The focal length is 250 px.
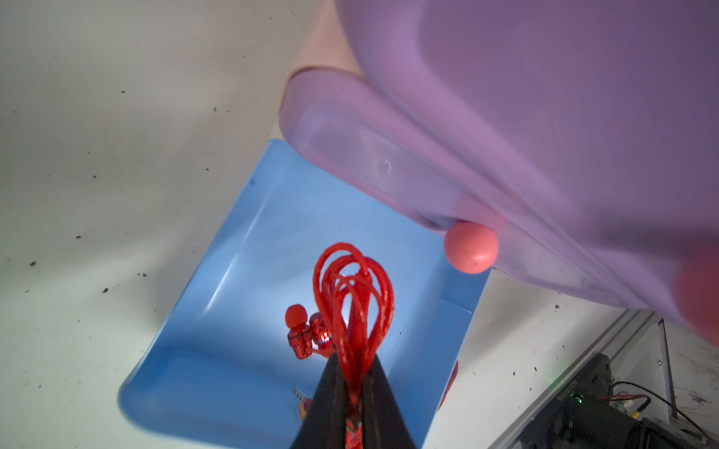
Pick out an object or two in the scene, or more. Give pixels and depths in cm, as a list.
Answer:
- open blue drawer (233, 311): 18.4 cm

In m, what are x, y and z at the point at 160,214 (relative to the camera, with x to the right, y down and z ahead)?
(-0.128, -0.005, 0.166)

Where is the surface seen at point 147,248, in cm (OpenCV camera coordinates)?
(-13.4, 1.6, 16.3)

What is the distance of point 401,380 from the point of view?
236mm

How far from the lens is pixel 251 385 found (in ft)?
0.601

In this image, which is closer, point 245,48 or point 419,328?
point 245,48

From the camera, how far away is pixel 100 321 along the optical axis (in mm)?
154

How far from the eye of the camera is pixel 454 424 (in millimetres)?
274

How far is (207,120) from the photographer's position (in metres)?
0.176

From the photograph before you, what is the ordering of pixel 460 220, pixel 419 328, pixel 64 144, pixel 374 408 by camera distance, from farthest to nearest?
pixel 419 328
pixel 64 144
pixel 460 220
pixel 374 408

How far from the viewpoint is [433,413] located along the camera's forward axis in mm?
203

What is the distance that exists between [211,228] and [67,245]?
0.075 m

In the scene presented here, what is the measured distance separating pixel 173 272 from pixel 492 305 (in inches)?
12.44

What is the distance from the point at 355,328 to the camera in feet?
0.283

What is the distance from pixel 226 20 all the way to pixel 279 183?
0.114 m

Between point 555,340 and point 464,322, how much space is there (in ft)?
0.784

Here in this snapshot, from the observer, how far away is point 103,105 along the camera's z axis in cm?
15.4

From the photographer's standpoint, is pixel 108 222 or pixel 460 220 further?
pixel 108 222
